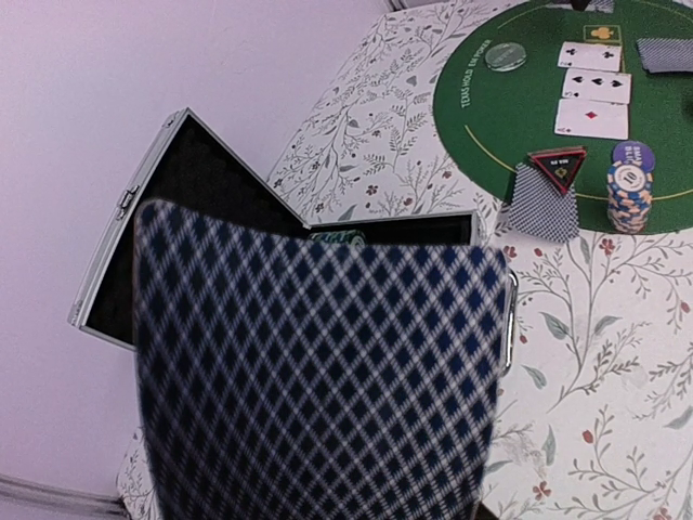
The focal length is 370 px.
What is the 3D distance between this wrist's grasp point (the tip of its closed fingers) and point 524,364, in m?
0.235

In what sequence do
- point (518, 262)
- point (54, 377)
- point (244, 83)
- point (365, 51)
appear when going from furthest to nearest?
point (365, 51)
point (244, 83)
point (54, 377)
point (518, 262)

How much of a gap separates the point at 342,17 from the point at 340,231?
0.510 meters

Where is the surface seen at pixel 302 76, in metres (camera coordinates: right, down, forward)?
(-0.074, -0.325, 0.617)

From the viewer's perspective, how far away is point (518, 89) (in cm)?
40.6

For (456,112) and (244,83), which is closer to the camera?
(456,112)

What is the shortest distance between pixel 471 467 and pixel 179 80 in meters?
0.560

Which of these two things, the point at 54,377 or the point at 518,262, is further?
the point at 54,377

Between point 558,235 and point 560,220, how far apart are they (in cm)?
1.8

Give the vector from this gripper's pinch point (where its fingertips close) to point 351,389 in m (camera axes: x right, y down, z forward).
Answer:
(0.001, -0.032, -0.041)

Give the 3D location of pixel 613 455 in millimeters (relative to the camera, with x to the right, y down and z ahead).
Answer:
(201, 149, 196)

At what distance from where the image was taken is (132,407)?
502 millimetres

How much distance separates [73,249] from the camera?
15.79 inches

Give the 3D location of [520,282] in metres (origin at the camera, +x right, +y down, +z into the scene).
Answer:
(0.159, 0.024, 0.306)

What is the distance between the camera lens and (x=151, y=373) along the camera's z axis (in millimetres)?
50

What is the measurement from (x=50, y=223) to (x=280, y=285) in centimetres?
48.8

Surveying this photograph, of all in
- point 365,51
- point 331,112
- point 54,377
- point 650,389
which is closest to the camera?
point 650,389

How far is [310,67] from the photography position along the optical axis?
0.624 m

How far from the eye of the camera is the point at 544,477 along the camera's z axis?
8.59 inches

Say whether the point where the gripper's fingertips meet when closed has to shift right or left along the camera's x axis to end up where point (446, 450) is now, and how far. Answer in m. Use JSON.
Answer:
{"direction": "right", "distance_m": 0.016}

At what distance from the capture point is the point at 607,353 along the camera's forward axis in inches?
9.23

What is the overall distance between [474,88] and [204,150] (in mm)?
361

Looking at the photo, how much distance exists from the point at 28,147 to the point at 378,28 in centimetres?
68.7

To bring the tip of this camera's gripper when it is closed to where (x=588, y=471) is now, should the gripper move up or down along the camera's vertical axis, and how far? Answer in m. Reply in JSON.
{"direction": "down", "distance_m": 0.110}

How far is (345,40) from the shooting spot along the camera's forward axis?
0.669m

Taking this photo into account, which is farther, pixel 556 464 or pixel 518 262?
pixel 518 262

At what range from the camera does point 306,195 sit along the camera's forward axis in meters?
0.530
